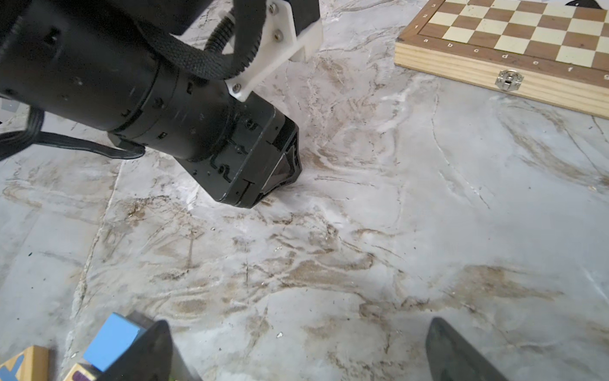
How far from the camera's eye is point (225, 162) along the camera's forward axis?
7.17 inches

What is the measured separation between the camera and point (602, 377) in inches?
6.59

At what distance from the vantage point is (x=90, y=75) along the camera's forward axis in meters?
0.112

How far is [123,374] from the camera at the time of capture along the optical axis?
0.241 ft

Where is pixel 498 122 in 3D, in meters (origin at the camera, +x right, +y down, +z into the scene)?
(0.182, -0.060, 0.272)

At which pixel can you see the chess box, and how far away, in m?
(542,86), 0.265 m

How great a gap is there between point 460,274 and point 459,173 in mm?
83

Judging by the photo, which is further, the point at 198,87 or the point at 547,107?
the point at 547,107

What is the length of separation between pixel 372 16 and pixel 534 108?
0.248 metres

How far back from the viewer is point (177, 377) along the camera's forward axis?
0.657 feet

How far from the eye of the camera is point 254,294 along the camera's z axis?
0.221 meters

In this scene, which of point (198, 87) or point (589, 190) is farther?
point (589, 190)

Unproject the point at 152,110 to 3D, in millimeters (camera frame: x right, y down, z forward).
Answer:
(-74, -36, 138)

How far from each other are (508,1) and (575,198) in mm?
235

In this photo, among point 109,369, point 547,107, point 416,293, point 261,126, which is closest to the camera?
point 109,369

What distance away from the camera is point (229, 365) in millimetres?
199

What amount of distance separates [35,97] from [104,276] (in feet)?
0.612

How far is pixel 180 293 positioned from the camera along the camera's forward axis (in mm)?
231
